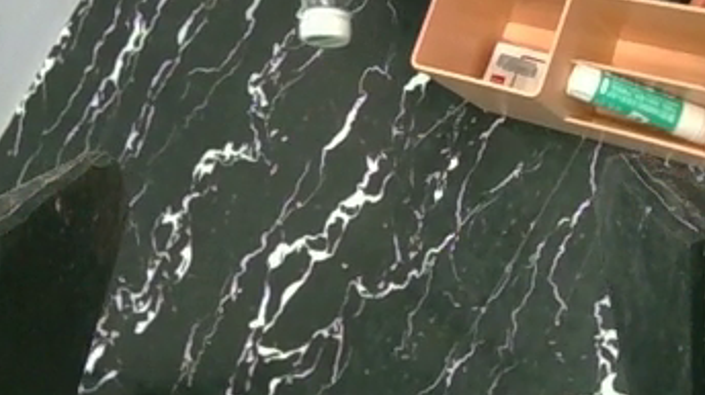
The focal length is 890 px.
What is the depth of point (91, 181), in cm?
13.4
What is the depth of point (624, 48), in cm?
52.4
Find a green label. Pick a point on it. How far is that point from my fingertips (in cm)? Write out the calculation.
Where the fingertips would meet: at (357, 168), depth ≈ 14.9 cm
Green label: at (638, 103), depth ≈ 47.3 cm
Forward = object depth − fingertip depth = 47.3 − 14.9 = 32.4 cm
Right of the fingertips ≈ 13.1 cm
Down from the fingertips ≈ 0.3 cm
Straight-line distance = √(forward² + right² + down²) = √(32.4² + 13.1² + 0.3²) = 34.9 cm
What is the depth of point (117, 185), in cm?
15.0
